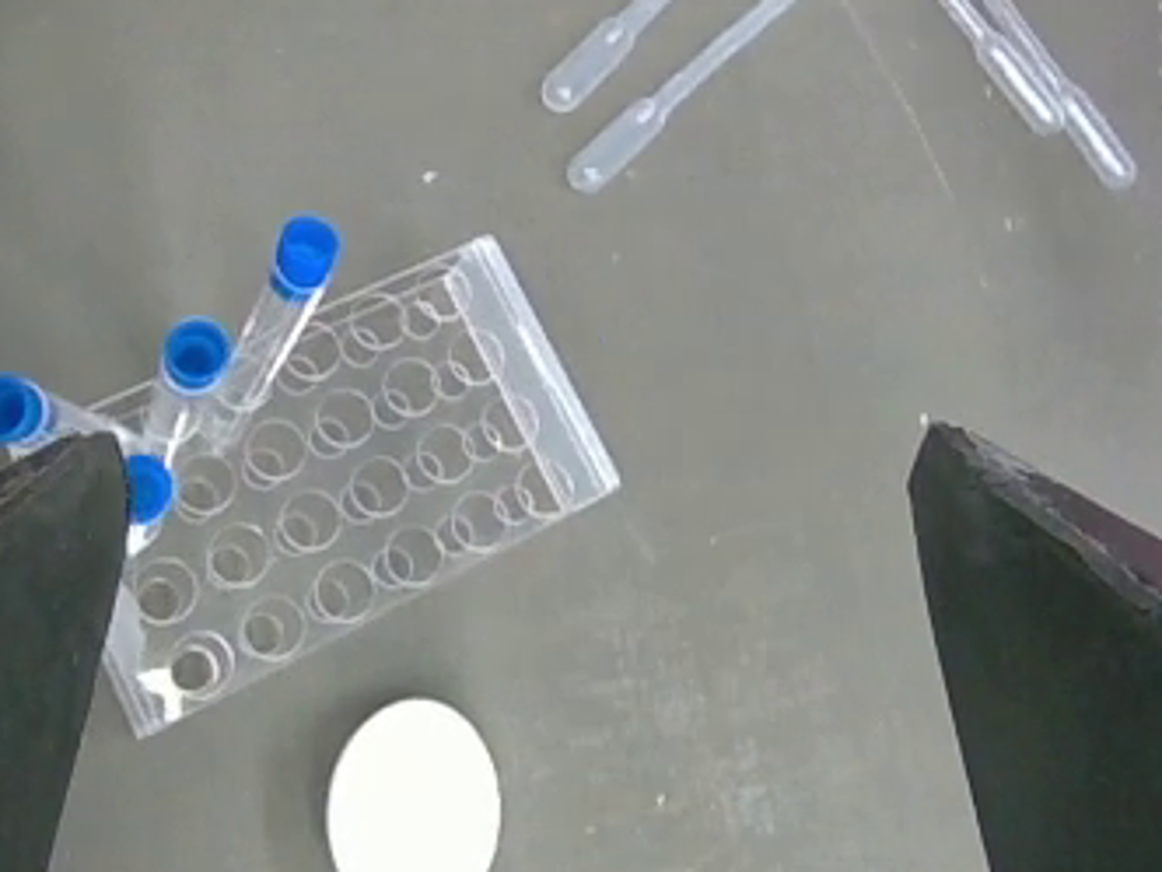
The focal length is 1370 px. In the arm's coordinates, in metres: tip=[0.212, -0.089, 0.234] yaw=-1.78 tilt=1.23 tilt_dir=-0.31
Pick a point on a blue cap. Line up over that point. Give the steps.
Blue cap: at (302, 243)
Spot straight below the gripper: (286, 647)
Offset right in the image ≈ -0.010 m
Offset up in the image ≈ 0.080 m
Image right, in the arm's axes = (cos(yaw), sin(yaw)) = (cos(-1.78), sin(-1.78)) = (-0.208, -0.978)
Image up, in the arm's axes = (-sin(yaw), cos(yaw)) = (0.978, -0.208)
Move = offset right × image right + offset up × image up = -0.010 × (-0.208, -0.978) + 0.080 × (0.978, -0.208) = (0.080, -0.007) m
Goal = tip + move = (0.212, -0.089) + (0.080, -0.007) = (0.292, -0.096) m
Distance to move = √(0.080² + (-0.007)²) = 0.080 m
Lined up before the move (within 0.02 m)? 0.080 ≥ 0.02, so no
